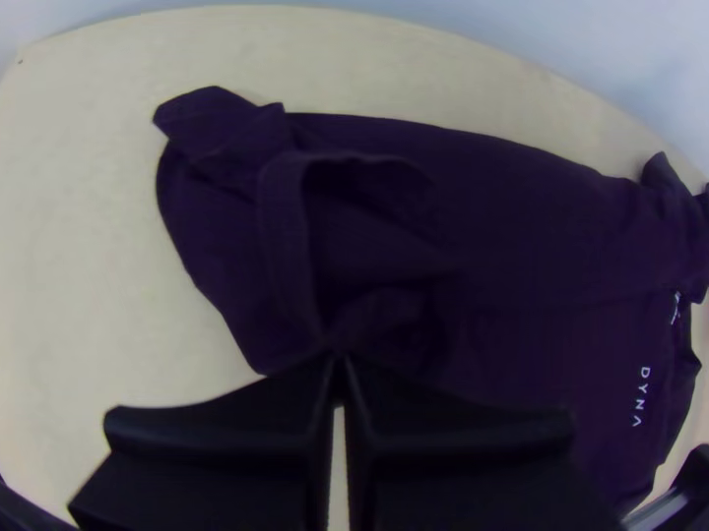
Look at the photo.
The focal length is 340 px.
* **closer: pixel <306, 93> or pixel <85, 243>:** Pixel <85, 243>.
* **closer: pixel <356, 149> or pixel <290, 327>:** Pixel <290, 327>.
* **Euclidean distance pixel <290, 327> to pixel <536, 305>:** 18 cm.
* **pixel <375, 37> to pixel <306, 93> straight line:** 9 cm.
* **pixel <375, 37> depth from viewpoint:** 25 cm.
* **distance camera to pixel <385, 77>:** 24 cm.
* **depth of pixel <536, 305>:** 23 cm.
